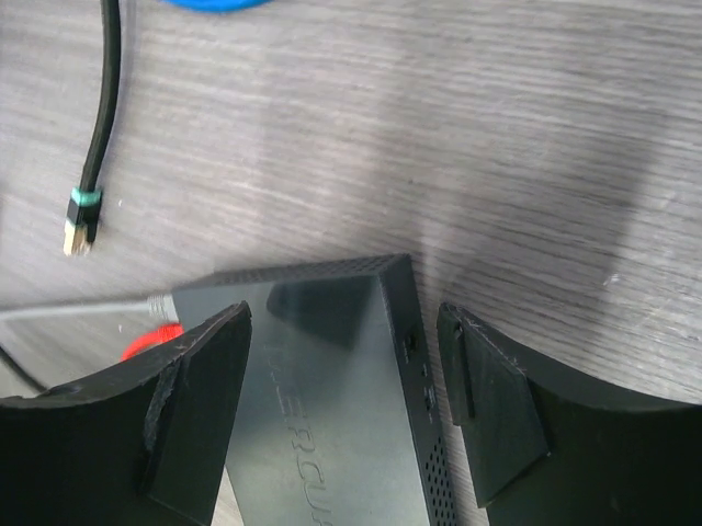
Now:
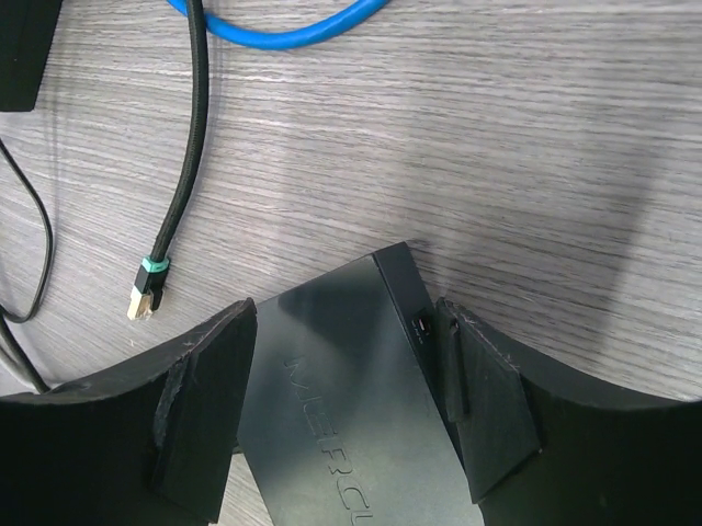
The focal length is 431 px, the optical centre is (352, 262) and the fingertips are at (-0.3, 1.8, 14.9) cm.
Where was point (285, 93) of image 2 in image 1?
[223, 59]
